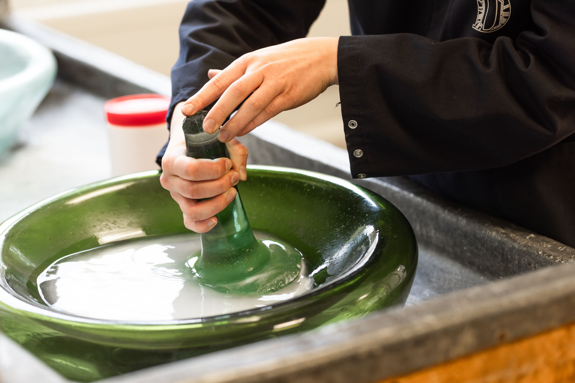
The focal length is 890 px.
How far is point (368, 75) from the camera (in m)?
0.956
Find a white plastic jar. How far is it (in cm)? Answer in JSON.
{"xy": [136, 131], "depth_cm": 132.5}
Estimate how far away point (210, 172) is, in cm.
92.5
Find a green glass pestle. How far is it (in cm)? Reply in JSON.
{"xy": [237, 236], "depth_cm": 96.2}
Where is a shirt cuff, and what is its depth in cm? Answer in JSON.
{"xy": [352, 106], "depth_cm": 97.2}
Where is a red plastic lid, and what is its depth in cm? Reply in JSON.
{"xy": [137, 110], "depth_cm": 134.4}
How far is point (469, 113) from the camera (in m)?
0.946
